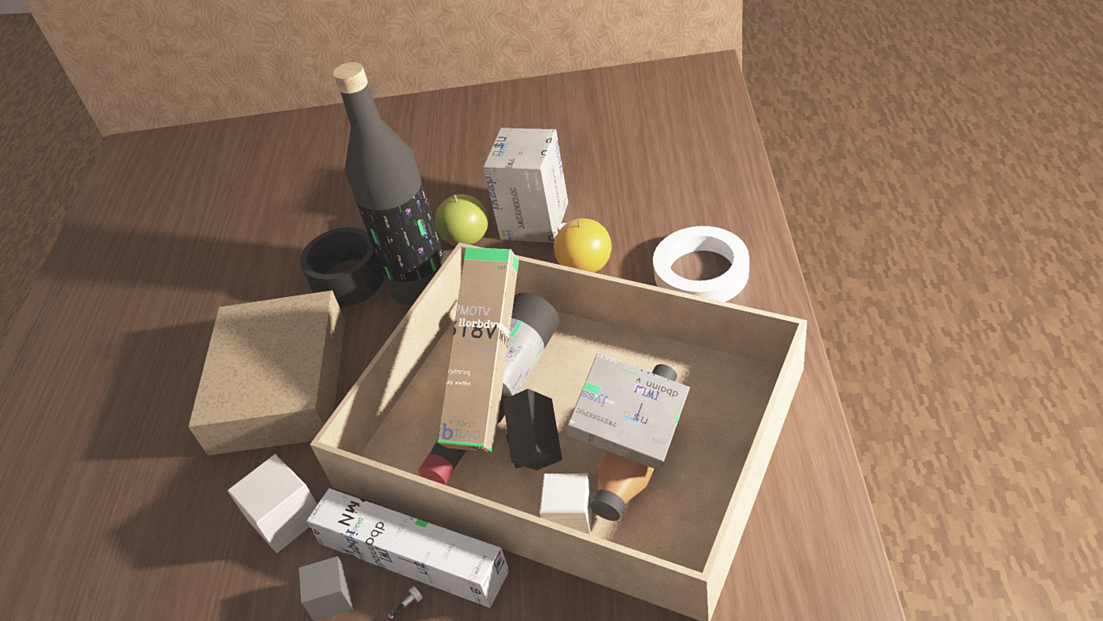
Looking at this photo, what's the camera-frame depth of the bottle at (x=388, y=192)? 102.1 centimetres
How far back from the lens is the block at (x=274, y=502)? 90.3 centimetres
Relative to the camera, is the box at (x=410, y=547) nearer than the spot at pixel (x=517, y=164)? yep
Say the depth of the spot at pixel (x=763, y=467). 89.7 centimetres
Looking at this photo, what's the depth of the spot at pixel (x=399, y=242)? 107.0 centimetres
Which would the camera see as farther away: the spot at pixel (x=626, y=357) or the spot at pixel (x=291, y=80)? the spot at pixel (x=291, y=80)
